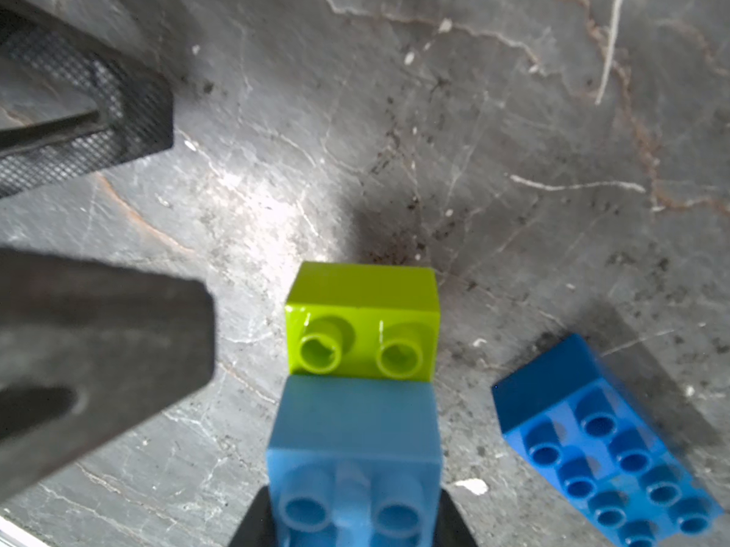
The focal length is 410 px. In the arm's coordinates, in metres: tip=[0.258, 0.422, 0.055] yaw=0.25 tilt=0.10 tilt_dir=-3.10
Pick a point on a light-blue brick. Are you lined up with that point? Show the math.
Light-blue brick: pixel (352, 431)
Spot straight below the gripper: (364, 506)
Error right in the image ≈ -0.001 m
Error up in the image ≈ 0.027 m
Image right, in the arm's axes = (cos(yaw), sin(yaw)) = (cos(0.25), sin(0.25)) = (0.969, 0.247)
Image up, in the arm's axes = (-sin(yaw), cos(yaw)) = (-0.247, 0.969)
Move = error right × image right + error up × image up = -0.001 × (0.969, 0.247) + 0.027 × (-0.247, 0.969) = (-0.008, 0.026) m
New position = tip + move = (0.258, 0.422) + (-0.008, 0.026) = (0.250, 0.448) m
Length of the move = √((-0.008)² + 0.026²) = 0.027 m
Lined up (within 0.02 m)? 0.027 ≥ 0.02, so no
